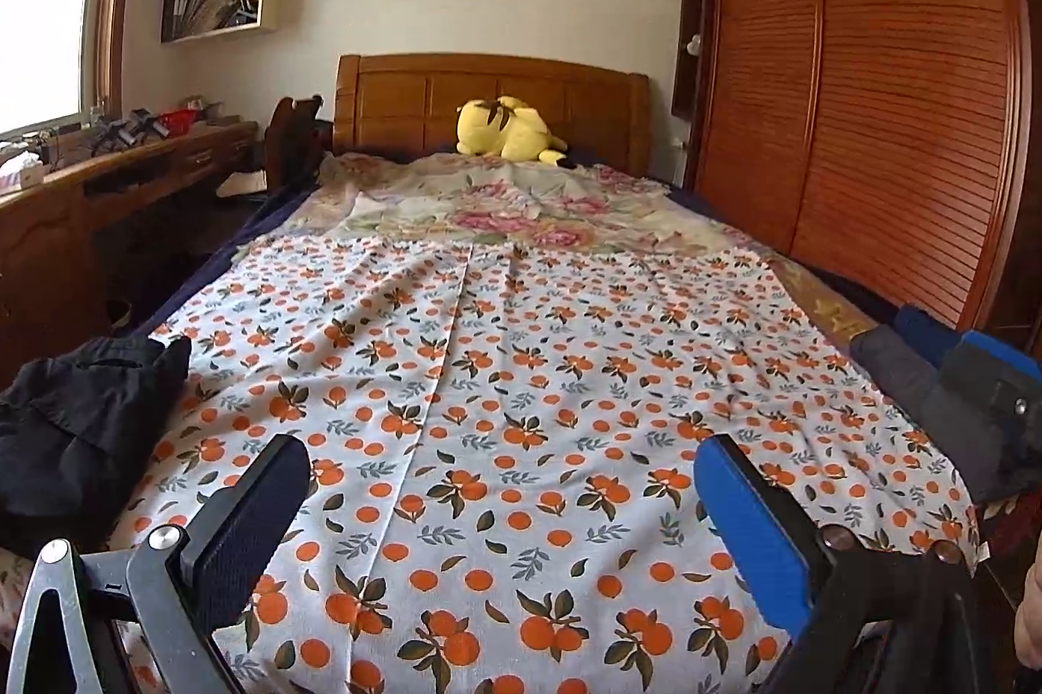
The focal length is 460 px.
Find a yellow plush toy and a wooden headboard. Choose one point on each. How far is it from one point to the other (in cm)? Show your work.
Yellow plush toy: at (505, 128), depth ≈ 169.0 cm
Wooden headboard: at (401, 95), depth ≈ 171.7 cm
Offset across the image ≈ 46.6 cm
Depth offset = 171.7 - 169.0 = 2.7 cm
Total distance = √(offset across the image² + depth offset²) = √(46.6² + 2.7²) = 46.7 cm
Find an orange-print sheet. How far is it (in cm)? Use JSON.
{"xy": [513, 379], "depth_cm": 54.6}
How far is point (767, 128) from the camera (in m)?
1.252
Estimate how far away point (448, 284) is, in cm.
76.8
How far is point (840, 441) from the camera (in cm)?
44.0
